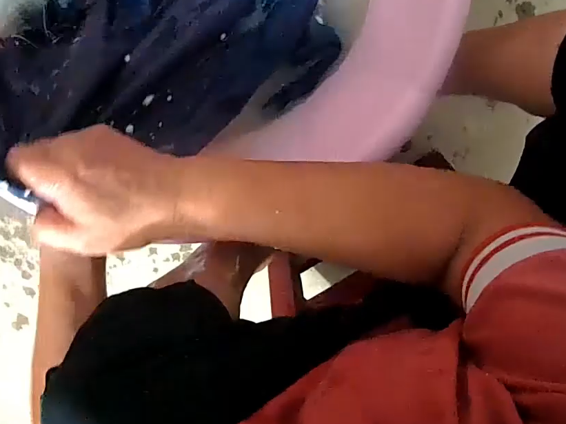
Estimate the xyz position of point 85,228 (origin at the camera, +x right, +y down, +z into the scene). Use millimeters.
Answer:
(-125, 12, 249)

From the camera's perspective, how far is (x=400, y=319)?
0.35m

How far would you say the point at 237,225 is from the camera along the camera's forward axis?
26.6cm

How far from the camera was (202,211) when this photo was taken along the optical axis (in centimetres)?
26.5

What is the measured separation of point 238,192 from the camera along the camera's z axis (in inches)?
10.55

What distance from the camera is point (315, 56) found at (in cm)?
46.8

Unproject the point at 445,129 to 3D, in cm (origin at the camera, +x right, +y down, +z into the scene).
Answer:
(27.1, -13.2, 65.5)

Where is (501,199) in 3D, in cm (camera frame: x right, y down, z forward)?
(14.5, -0.6, 25.4)

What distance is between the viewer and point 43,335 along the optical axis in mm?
320

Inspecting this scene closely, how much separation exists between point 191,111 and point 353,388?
0.935 ft

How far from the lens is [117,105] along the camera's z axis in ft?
1.08

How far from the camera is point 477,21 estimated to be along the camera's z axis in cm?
54.0

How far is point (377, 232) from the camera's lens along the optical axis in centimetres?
25.6
